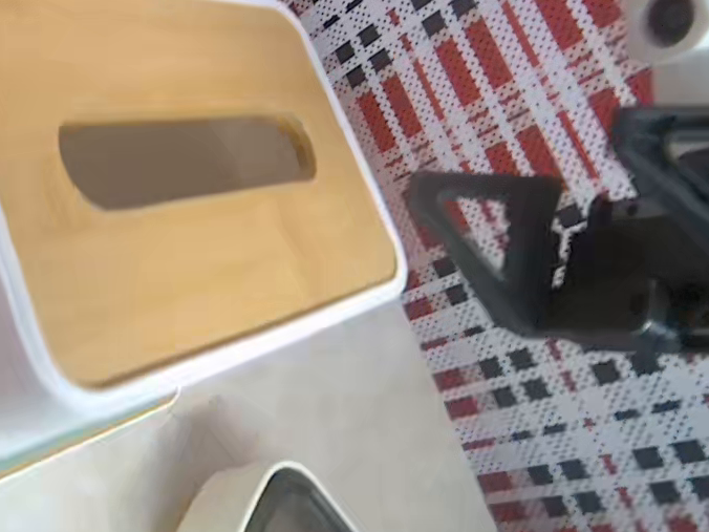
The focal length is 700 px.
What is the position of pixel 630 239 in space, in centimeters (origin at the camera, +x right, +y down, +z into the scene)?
(10.5, -1.2, 34.3)

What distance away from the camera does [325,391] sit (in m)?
0.65

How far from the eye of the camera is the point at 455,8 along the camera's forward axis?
2.618 ft

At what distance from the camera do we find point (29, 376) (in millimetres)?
148

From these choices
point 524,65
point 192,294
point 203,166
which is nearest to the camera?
point 192,294

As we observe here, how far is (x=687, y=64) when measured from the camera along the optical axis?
335 millimetres

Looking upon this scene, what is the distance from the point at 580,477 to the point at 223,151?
690 mm

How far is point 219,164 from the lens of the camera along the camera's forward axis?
223 mm

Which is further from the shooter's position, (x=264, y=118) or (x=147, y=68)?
(x=264, y=118)

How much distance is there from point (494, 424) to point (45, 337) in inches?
29.76

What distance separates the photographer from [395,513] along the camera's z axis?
2.203 ft

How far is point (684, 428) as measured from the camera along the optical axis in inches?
30.67

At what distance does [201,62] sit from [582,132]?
1.942 ft

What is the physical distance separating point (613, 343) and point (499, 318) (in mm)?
43

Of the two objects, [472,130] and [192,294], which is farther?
[472,130]

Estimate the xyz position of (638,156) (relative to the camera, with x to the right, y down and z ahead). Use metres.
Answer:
(0.076, -0.031, 0.240)

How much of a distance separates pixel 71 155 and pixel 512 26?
67.2 centimetres

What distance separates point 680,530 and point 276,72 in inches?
26.66

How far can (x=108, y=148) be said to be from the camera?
185 millimetres

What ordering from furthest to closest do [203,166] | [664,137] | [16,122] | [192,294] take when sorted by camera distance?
[664,137] → [203,166] → [192,294] → [16,122]

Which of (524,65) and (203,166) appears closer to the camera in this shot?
(203,166)

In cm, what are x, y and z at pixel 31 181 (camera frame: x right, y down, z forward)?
(-7.7, -1.9, 15.9)

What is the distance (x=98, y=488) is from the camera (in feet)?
1.41
